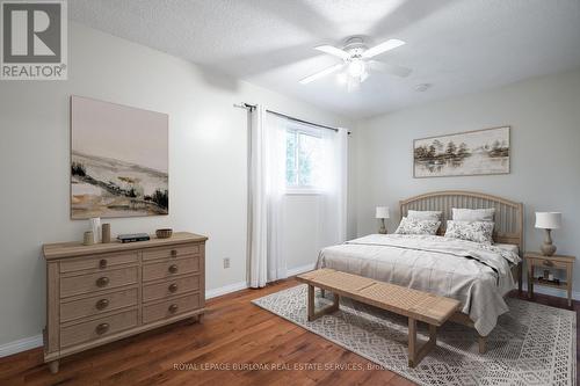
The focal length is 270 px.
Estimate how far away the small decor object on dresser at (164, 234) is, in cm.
247.7
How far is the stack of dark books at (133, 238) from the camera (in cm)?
225.6
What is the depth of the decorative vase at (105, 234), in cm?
220.5
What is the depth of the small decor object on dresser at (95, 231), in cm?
220.5
